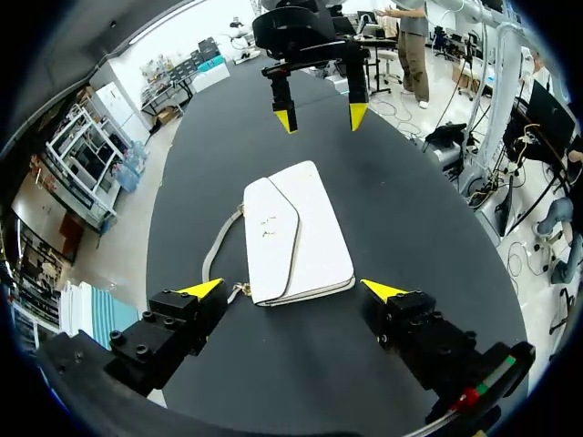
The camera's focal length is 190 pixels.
Q: How far does point (332, 56) lie from the point of view of this shot? [cm] A rough figure will do.
A: 16 centimetres
Q: How far does the bag located at (295, 233) lie from the point of view of this shot? [cm] A rough figure will do.
A: 26 centimetres
Q: How far does point (438, 245) lie from the point of view of this shot? [cm] A rough figure will do.
A: 24 centimetres
